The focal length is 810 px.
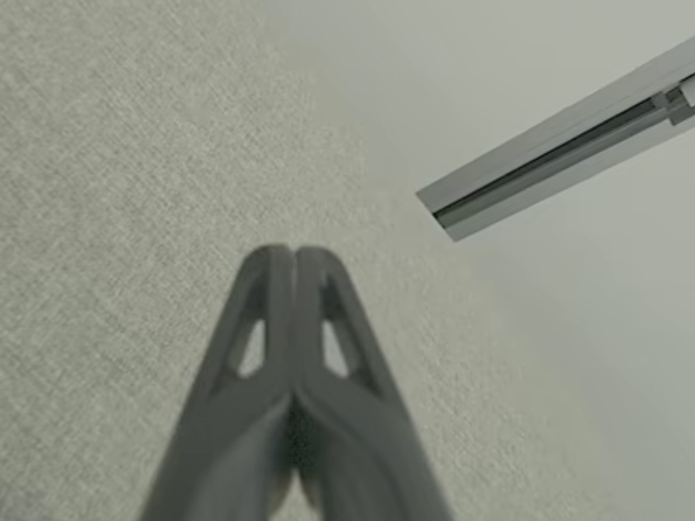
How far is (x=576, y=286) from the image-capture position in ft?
2.653

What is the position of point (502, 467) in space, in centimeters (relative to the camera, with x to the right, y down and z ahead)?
(6.5, 8.6, 34.5)

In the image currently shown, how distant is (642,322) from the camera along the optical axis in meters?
0.818

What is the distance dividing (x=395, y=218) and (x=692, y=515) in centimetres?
73.1

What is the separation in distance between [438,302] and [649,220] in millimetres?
452

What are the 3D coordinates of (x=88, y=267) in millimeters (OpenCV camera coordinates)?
(-67, 2, 206)

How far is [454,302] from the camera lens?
0.394m

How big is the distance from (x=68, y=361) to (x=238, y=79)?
0.167 m

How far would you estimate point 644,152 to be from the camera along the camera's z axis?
72.1 centimetres

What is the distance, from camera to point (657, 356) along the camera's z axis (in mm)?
836

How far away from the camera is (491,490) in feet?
1.063

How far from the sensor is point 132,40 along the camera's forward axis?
0.893ft

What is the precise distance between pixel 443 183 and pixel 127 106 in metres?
0.536

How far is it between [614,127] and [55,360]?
636 millimetres

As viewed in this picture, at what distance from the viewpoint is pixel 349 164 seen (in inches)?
14.70

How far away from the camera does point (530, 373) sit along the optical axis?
43.3 centimetres

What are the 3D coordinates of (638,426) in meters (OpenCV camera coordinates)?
(0.310, 0.176, 0.887)

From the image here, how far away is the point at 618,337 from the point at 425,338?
1.790ft
